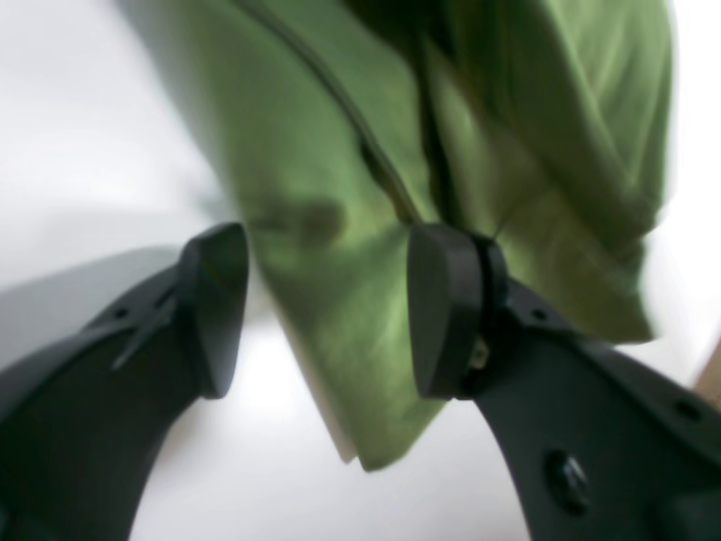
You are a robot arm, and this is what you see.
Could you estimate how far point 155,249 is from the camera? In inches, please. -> 4.7 inches
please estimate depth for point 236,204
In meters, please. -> 0.125 meters
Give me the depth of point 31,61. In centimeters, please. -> 10.3 centimeters
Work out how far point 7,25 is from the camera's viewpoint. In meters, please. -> 0.100 meters
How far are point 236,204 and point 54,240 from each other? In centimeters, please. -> 5.0 centimeters
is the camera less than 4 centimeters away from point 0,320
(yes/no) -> No
